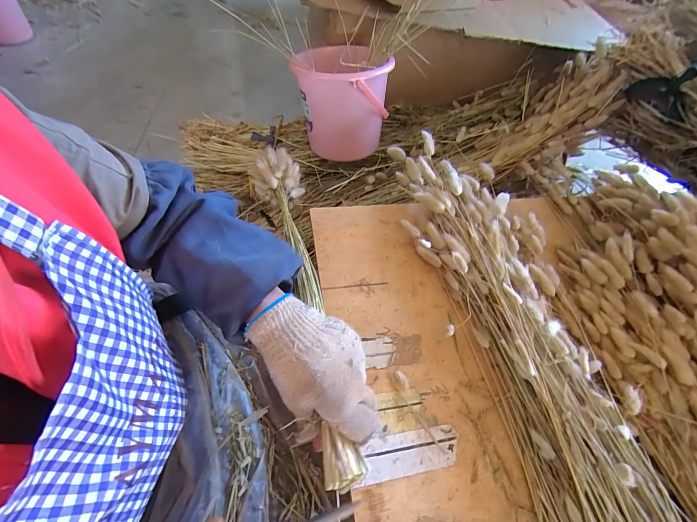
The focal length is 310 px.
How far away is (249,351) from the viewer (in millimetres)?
414

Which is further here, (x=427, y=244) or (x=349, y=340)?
(x=427, y=244)

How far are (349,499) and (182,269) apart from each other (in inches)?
10.74

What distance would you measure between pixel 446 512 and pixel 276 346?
239mm

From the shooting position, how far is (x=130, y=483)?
0.186m

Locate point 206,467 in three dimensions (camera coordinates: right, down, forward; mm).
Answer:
(-142, 206, 313)

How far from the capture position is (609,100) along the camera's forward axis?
67.8 centimetres

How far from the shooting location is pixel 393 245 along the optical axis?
0.488 metres

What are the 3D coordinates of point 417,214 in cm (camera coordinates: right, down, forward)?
(11.5, -7.7, 52.1)

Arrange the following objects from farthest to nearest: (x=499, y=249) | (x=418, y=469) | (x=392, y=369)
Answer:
1. (x=499, y=249)
2. (x=392, y=369)
3. (x=418, y=469)

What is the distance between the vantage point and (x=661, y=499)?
275mm

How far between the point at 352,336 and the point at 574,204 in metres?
0.542

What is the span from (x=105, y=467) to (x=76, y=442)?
0.102ft

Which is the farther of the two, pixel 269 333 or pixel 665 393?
pixel 665 393

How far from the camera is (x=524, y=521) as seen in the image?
0.309 metres

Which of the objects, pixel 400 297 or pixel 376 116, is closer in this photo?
pixel 400 297

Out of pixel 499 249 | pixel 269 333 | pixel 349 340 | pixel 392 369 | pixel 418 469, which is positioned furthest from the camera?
pixel 499 249

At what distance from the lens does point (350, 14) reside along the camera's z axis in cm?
65.3

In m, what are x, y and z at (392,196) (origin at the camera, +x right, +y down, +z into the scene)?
(0.099, -0.145, 0.703)

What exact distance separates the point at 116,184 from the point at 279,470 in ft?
1.086

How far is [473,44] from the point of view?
0.722 metres

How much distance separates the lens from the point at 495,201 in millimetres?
467

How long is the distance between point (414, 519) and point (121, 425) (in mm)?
272
